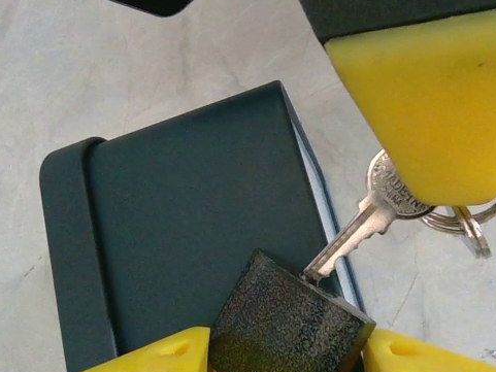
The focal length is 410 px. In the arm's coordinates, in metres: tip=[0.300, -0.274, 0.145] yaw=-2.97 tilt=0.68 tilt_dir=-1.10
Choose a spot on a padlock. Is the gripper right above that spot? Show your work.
Padlock: at (288, 346)
Spot straight below the gripper: (290, 352)
Gap right in the picture ~ 0.001 m
Gap up in the picture ~ 0.003 m
Picture right, in the arm's axes = (cos(yaw), sin(yaw)) = (cos(-2.97), sin(-2.97)) = (-0.985, -0.171)
Picture up, in the arm's axes = (-sin(yaw), cos(yaw)) = (0.171, -0.985)
Move = gap right * picture right + gap up * picture up = 0.001 * (-0.985, -0.171) + 0.003 * (0.171, -0.985) = (0.000, -0.003) m
Goal = tip + move = (0.300, -0.274) + (0.000, -0.003) = (0.300, -0.277) m
Distance to move = sqrt(0.000**2 + (-0.003)**2) = 0.003 m
Lined up (within 0.02 m)? 0.003 < 0.02, so yes
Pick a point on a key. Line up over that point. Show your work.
Key: at (351, 240)
Spot straight below the gripper: (290, 352)
Gap right in the picture ~ 0.015 m
Gap up in the picture ~ 0.024 m
Picture right, in the arm's axes = (cos(yaw), sin(yaw)) = (cos(-2.97), sin(-2.97)) = (-0.985, -0.171)
Picture up, in the arm's axes = (-sin(yaw), cos(yaw)) = (0.171, -0.985)
Move = gap right * picture right + gap up * picture up = 0.015 * (-0.985, -0.171) + 0.024 * (0.171, -0.985) = (-0.011, -0.026) m
Goal = tip + move = (0.300, -0.274) + (-0.011, -0.026) = (0.289, -0.300) m
Distance to move = sqrt((-0.011)**2 + (-0.026)**2) = 0.028 m
Lined up before moving (within 0.02 m)? 0.028 >= 0.02, so no
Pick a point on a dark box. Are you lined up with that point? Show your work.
Dark box: at (190, 218)
Spot straight below the gripper: (290, 352)
Gap right in the picture ~ -0.030 m
Gap up in the picture ~ 0.033 m
Picture right, in the arm's axes = (cos(yaw), sin(yaw)) = (cos(-2.97), sin(-2.97)) = (-0.985, -0.171)
Picture up, in the arm's axes = (-sin(yaw), cos(yaw)) = (0.171, -0.985)
Move = gap right * picture right + gap up * picture up = -0.030 * (-0.985, -0.171) + 0.033 * (0.171, -0.985) = (0.035, -0.027) m
Goal = tip + move = (0.300, -0.274) + (0.035, -0.027) = (0.335, -0.301) m
Distance to move = sqrt(0.035**2 + (-0.027)**2) = 0.044 m
Lined up (within 0.02 m)? 0.044 >= 0.02, so no
